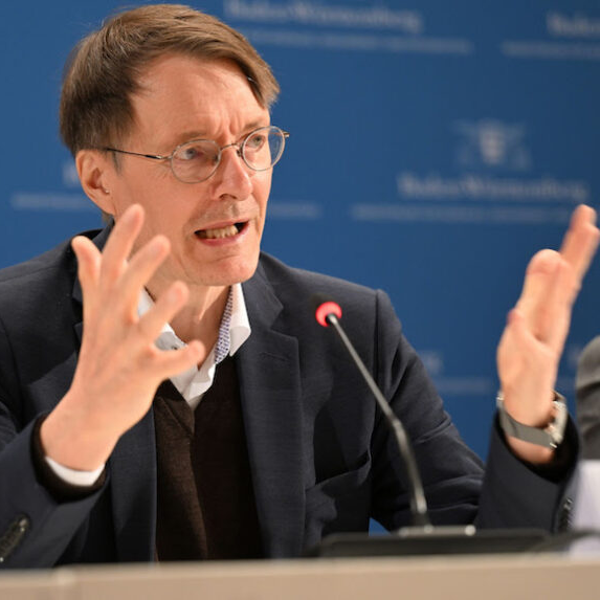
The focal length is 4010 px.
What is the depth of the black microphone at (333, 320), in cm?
375.8
